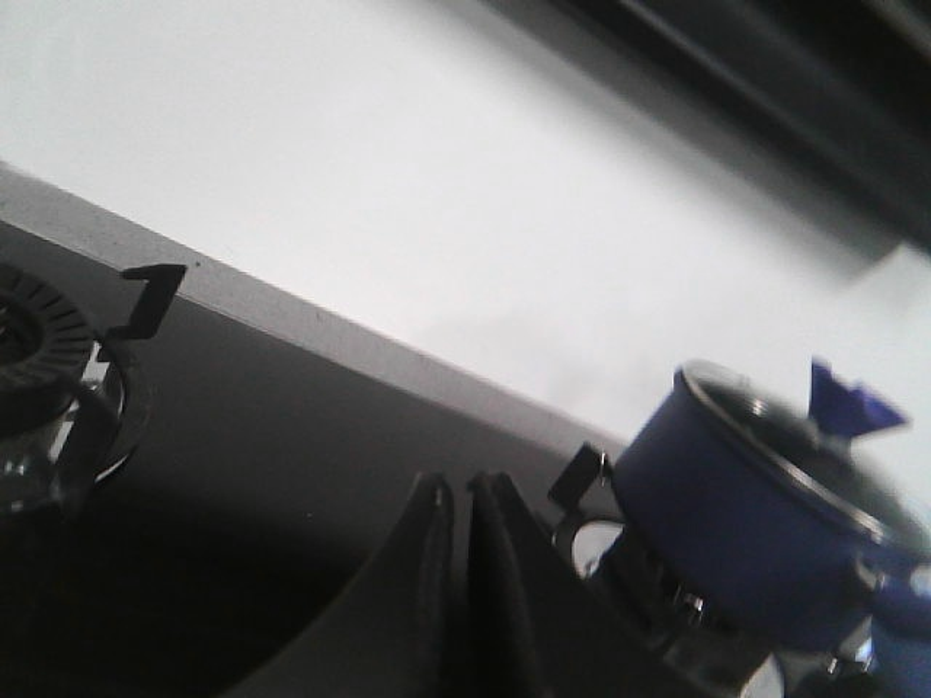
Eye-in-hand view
How far must I translate sideways so my jaws align with the pot near (751, 498)? Answer in a sentence. Answer: The side offset from the fingertips to the pot near (751, 498) works out to 14.4 cm to the right.
After a 40 cm push forward along its pointing axis, is the end effector still shy of the pot near (751, 498)? Answer: no
